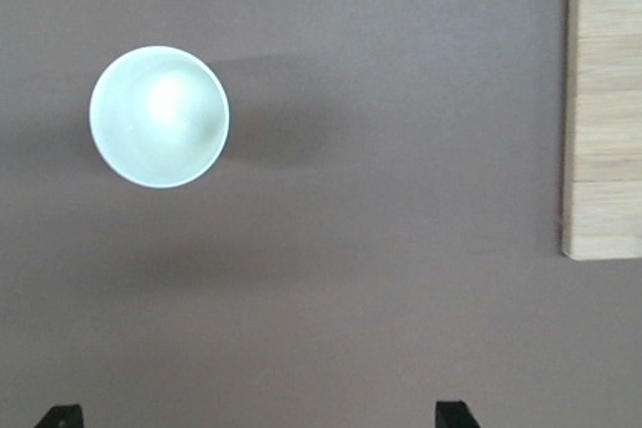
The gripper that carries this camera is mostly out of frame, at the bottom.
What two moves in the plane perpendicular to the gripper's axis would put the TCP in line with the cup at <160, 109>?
left 3.1 in, then up 3.5 in
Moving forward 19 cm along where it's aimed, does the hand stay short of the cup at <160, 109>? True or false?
true
